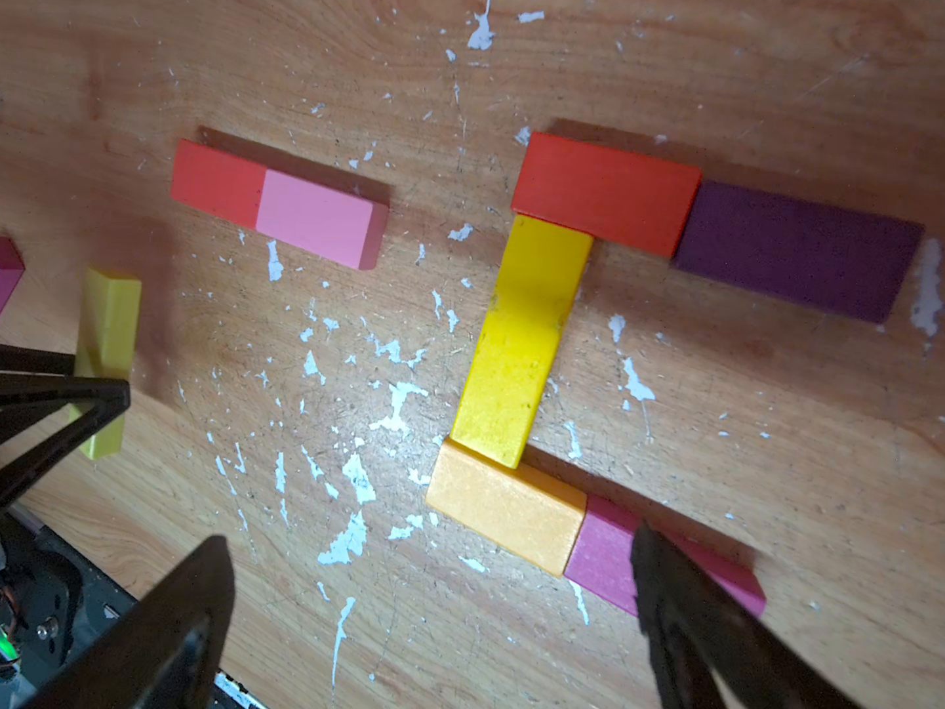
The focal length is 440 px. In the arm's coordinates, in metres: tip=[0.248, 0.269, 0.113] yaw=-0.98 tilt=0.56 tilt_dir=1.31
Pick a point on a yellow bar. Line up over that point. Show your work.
Yellow bar: at (545, 256)
Spot straight below the gripper: (518, 433)
Gap right in the image ≈ 0.009 m
Gap up in the image ≈ 0.065 m
Image right, in the arm's axes = (cos(yaw), sin(yaw)) = (cos(-0.98), sin(-0.98)) = (0.557, -0.830)
Image up, in the arm's axes = (-sin(yaw), cos(yaw)) = (0.830, 0.557)
Move = gap right * image right + gap up * image up = 0.009 * (0.557, -0.830) + 0.065 * (0.830, 0.557) = (0.059, 0.029) m
Target = tip + move = (0.248, 0.269) + (0.059, 0.029) = (0.307, 0.298) m
Distance to move = sqrt(0.059^2 + 0.029^2) = 0.066 m
Lined up before the move (within 0.02 m)? 0.066 >= 0.02, so no
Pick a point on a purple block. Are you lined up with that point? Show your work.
Purple block: at (824, 256)
Spot straight below the gripper: (518, 433)
Gap right in the image ≈ 0.093 m
Gap up in the image ≈ 0.064 m
Image right, in the arm's axes = (cos(yaw), sin(yaw)) = (cos(-0.98), sin(-0.98)) = (0.557, -0.830)
Image up, in the arm's axes = (-sin(yaw), cos(yaw)) = (0.830, 0.557)
Move = gap right * image right + gap up * image up = 0.093 * (0.557, -0.830) + 0.064 * (0.830, 0.557) = (0.105, -0.042) m
Target = tip + move = (0.248, 0.269) + (0.105, -0.042) = (0.353, 0.227) m
Distance to move = sqrt(0.105^2 + (-0.042)^2) = 0.113 m
Lined up (within 0.02 m)? 0.113 >= 0.02, so no
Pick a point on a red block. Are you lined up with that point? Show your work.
Red block: at (623, 196)
Spot straight below the gripper: (518, 433)
Gap right in the image ≈ 0.035 m
Gap up in the image ≈ 0.085 m
Image right, in the arm's axes = (cos(yaw), sin(yaw)) = (cos(-0.98), sin(-0.98)) = (0.557, -0.830)
Image up, in the arm's axes = (-sin(yaw), cos(yaw)) = (0.830, 0.557)
Move = gap right * image right + gap up * image up = 0.035 * (0.557, -0.830) + 0.085 * (0.830, 0.557) = (0.090, 0.018) m
Target = tip + move = (0.248, 0.269) + (0.090, 0.018) = (0.338, 0.287) m
Distance to move = sqrt(0.090^2 + 0.018^2) = 0.092 m
Lined up (within 0.02 m)? 0.092 >= 0.02, so no
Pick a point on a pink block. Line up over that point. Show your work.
Pink block: at (326, 221)
Spot straight below the gripper: (518, 433)
Gap right in the image ≈ -0.088 m
Gap up in the image ≈ 0.081 m
Image right, in the arm's axes = (cos(yaw), sin(yaw)) = (cos(-0.98), sin(-0.98)) = (0.557, -0.830)
Image up, in the arm's axes = (-sin(yaw), cos(yaw)) = (0.830, 0.557)
Move = gap right * image right + gap up * image up = -0.088 * (0.557, -0.830) + 0.081 * (0.830, 0.557) = (0.018, 0.118) m
Target = tip + move = (0.248, 0.269) + (0.018, 0.118) = (0.266, 0.387) m
Distance to move = sqrt(0.018^2 + 0.118^2) = 0.119 m
Lined up before the move (within 0.02 m)? 0.119 >= 0.02, so no
